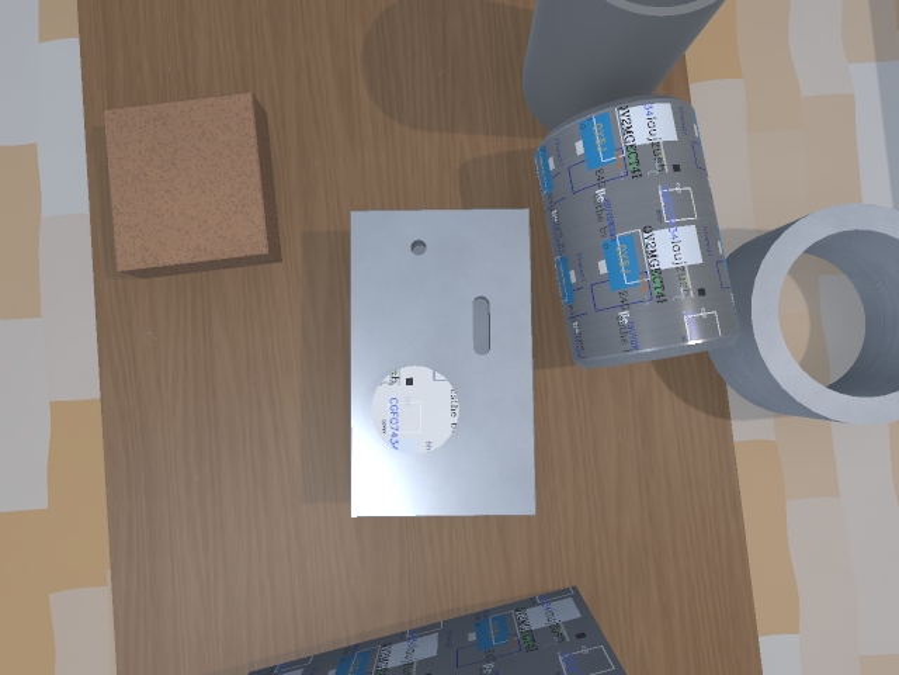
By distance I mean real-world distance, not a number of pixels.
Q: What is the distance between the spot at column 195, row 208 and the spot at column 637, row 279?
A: 21.4 cm.
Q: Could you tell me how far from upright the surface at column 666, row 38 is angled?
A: 1 degree.
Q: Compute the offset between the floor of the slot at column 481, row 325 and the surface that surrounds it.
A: 0.9 cm.
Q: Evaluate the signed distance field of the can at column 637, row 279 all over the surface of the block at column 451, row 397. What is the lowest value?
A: 0.9 cm.
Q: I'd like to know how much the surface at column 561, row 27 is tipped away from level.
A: 89 degrees.
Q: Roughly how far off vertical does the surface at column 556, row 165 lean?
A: 27 degrees.
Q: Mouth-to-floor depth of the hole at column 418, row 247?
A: 1.1 cm.
